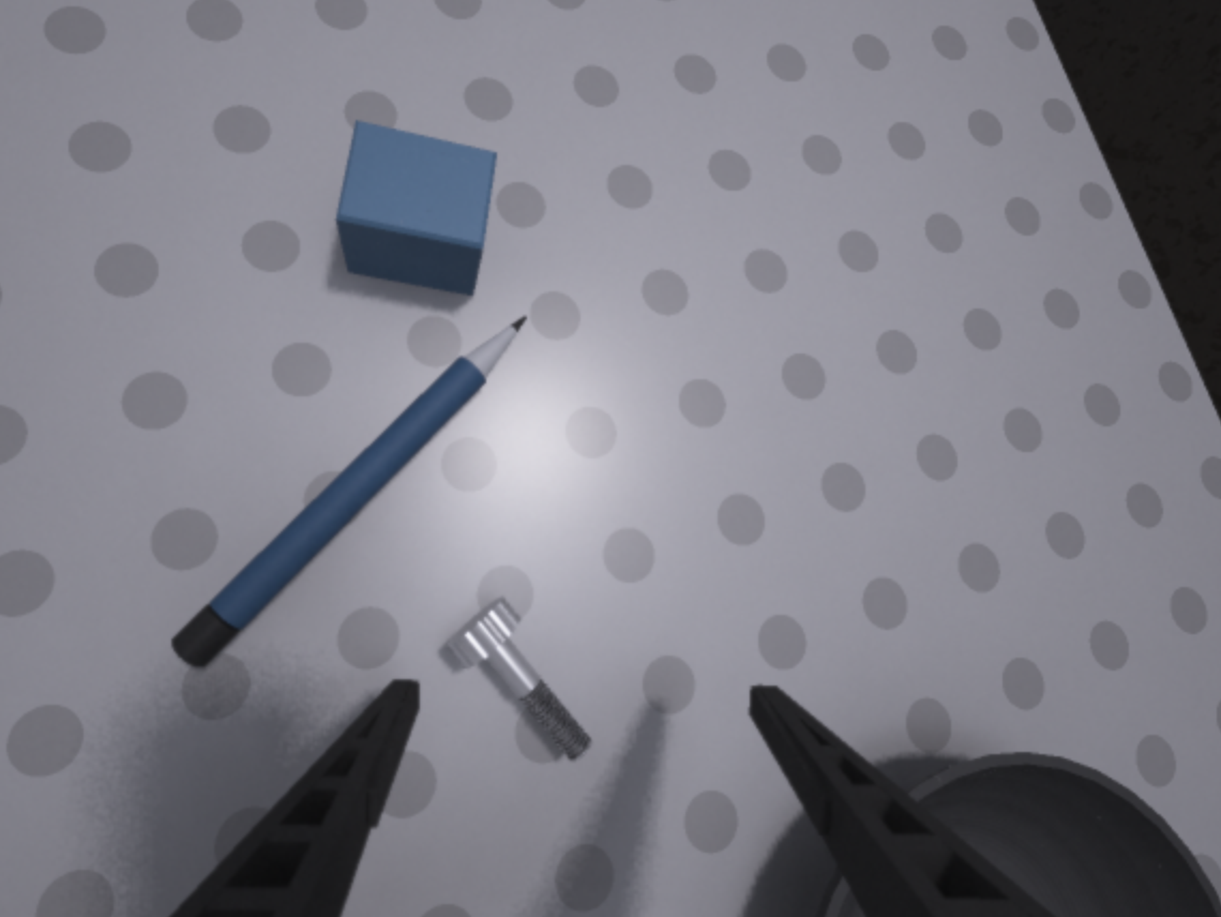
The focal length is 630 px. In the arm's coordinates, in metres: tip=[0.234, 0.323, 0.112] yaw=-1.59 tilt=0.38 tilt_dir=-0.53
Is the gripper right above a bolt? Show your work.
Bolt: at (517, 673)
Spot straight below the gripper: (548, 669)
Offset right in the image ~ -0.011 m
Offset up in the image ~ 0.001 m
Image right, in the arm's axes = (cos(yaw), sin(yaw)) = (cos(-1.59), sin(-1.59)) = (-0.019, -1.000)
Image up, in the arm's axes = (-sin(yaw), cos(yaw)) = (1.000, -0.019)
Move = offset right * image right + offset up * image up = -0.011 * (-0.019, -1.000) + 0.001 * (1.000, -0.019) = (0.001, 0.011) m
Goal = tip + move = (0.234, 0.323) + (0.001, 0.011) = (0.235, 0.334) m
Length of the move = sqrt(0.001**2 + 0.011**2) = 0.011 m
Lined up (within 0.02 m)? 0.011 < 0.02, so yes
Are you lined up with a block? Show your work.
Block: at (414, 208)
Spot straight below the gripper: (548, 669)
Offset right in the image ~ -0.042 m
Offset up in the image ~ 0.116 m
Image right, in the arm's axes = (cos(yaw), sin(yaw)) = (cos(-1.59), sin(-1.59)) = (-0.019, -1.000)
Image up, in the arm's axes = (-sin(yaw), cos(yaw)) = (1.000, -0.019)
Move = offset right * image right + offset up * image up = -0.042 * (-0.019, -1.000) + 0.116 * (1.000, -0.019) = (0.117, 0.040) m
Goal = tip + move = (0.234, 0.323) + (0.117, 0.040) = (0.351, 0.363) m
Length of the move = sqrt(0.117**2 + 0.040**2) = 0.124 m
Lined up (within 0.02 m)? 0.124 >= 0.02, so no
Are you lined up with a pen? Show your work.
Pen: at (337, 504)
Spot straight below the gripper: (548, 669)
Offset right in the image ~ -0.058 m
Offset up in the image ~ 0.043 m
Image right, in the arm's axes = (cos(yaw), sin(yaw)) = (cos(-1.59), sin(-1.59)) = (-0.019, -1.000)
Image up, in the arm's axes = (-sin(yaw), cos(yaw)) = (1.000, -0.019)
Move = offset right * image right + offset up * image up = -0.058 * (-0.019, -1.000) + 0.043 * (1.000, -0.019) = (0.044, 0.057) m
Goal = tip + move = (0.234, 0.323) + (0.044, 0.057) = (0.278, 0.380) m
Length of the move = sqrt(0.044**2 + 0.057**2) = 0.072 m
Lined up (within 0.02 m)? 0.072 >= 0.02, so no
